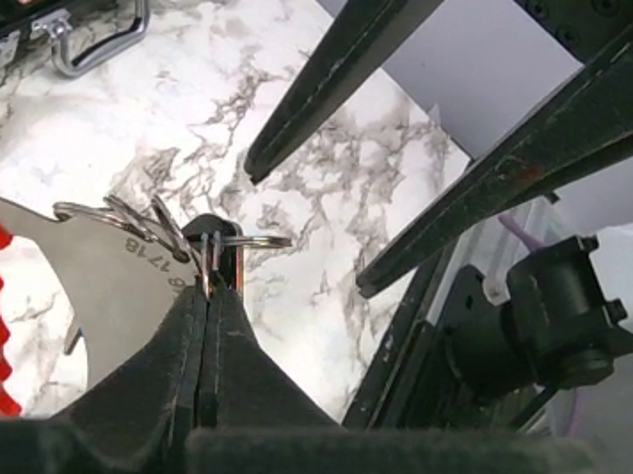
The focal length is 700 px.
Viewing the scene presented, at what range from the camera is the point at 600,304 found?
1.479 ft

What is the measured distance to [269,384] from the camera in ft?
0.31

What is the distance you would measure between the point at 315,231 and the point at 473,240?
196 mm

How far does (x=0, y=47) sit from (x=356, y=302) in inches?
11.98

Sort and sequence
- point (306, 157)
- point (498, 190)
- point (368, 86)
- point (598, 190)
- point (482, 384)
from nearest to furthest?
point (498, 190), point (482, 384), point (306, 157), point (368, 86), point (598, 190)

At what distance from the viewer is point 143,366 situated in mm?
98

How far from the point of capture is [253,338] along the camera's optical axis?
4.48 inches

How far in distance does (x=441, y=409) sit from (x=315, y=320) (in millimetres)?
118

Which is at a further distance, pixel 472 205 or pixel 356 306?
pixel 356 306

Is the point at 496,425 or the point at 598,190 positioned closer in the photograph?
the point at 496,425

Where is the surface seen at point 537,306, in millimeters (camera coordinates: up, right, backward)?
(-46, 145, -480)

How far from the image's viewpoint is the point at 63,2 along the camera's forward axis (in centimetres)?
43.2

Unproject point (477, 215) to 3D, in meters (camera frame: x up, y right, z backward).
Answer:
(0.004, 0.030, -0.134)

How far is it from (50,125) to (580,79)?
37.8 centimetres

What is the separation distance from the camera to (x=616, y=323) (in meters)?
0.45

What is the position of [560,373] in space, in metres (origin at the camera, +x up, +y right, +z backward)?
(-0.089, 0.158, -0.476)

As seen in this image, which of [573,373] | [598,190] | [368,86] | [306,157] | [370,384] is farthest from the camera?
[598,190]

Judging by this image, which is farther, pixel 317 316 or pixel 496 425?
pixel 496 425

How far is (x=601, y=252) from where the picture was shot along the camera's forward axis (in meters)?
0.46

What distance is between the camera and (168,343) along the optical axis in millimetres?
109

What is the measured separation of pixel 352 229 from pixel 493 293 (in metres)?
0.15

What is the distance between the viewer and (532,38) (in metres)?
0.70

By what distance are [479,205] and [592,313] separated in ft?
1.16
